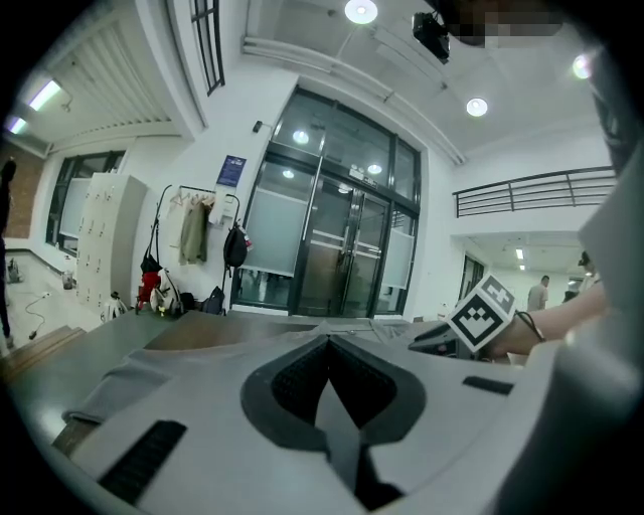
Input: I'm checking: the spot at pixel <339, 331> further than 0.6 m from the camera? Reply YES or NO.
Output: NO
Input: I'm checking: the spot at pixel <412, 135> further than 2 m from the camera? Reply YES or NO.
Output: YES
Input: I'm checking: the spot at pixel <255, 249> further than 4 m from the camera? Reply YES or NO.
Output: NO
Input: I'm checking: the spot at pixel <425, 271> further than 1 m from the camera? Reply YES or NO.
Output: YES
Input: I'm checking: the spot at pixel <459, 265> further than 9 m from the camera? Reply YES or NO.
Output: NO
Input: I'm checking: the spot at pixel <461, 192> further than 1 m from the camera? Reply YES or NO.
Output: YES
